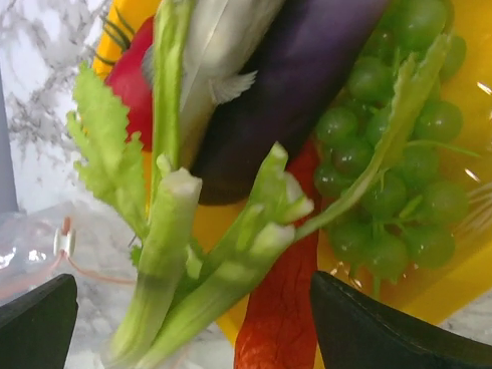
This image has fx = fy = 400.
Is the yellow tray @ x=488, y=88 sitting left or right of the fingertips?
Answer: right
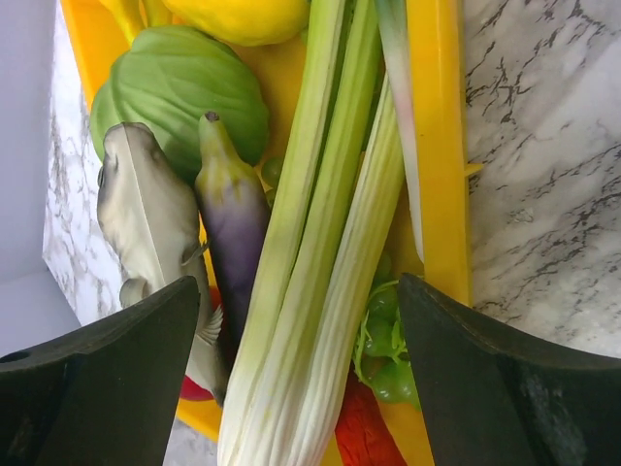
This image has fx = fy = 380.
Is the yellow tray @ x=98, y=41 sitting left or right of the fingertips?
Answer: left
